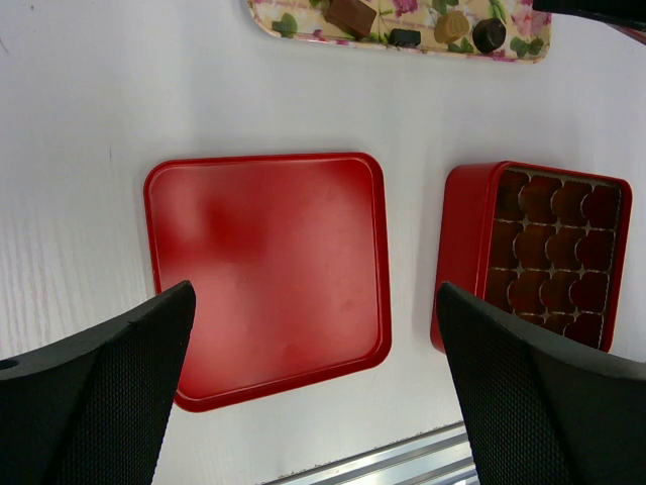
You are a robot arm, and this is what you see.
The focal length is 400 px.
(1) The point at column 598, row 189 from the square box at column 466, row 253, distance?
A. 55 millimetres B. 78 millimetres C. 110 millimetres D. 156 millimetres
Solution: D
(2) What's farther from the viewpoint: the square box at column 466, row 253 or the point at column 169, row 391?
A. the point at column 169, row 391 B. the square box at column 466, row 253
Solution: B
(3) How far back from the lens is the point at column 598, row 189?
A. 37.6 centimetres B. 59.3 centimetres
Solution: A
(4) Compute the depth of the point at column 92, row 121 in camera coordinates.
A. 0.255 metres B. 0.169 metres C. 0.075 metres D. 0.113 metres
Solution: A
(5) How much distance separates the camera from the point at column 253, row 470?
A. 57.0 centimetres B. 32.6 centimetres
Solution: B
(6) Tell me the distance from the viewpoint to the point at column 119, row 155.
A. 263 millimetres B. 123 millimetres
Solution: A
